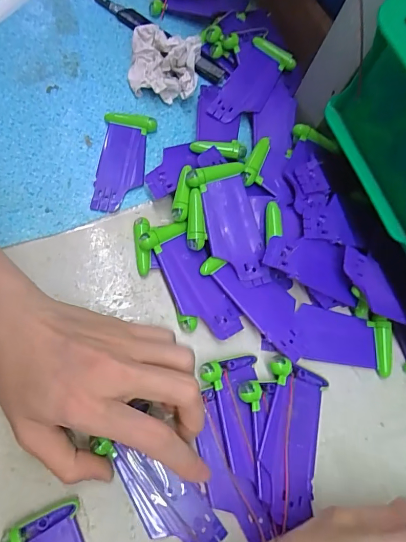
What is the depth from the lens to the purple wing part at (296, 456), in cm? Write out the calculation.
Edge pixels: (297, 365), (280, 533)
Physical size across the line of sight ≈ 10.6 cm
Size in pixels = √((297 - 280)² + (533 - 365)²) = 169 px
Focal length ≈ 390 px
Distance from the camera = focal length · physical size / size in pixels = 390 · 10.6 / 169 = 24.5 cm
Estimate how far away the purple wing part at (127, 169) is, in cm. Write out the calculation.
Edge pixels: (128, 113), (111, 213)
Physical size across the line of sight ≈ 8.2 cm
Size in pixels = √((128 - 111)² + (213 - 113)²) = 101 px
Distance from the camera = focal length · physical size / size in pixels = 390 · 8.2 / 101 = 31.7 cm
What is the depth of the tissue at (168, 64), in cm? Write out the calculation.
Edge pixels: (163, 30), (163, 102)
Physical size across the line of sight ≈ 6.1 cm
Size in pixels = 102 - 30 = 72 px
Distance from the camera = focal length · physical size / size in pixels = 390 · 6.1 / 72 = 33.0 cm
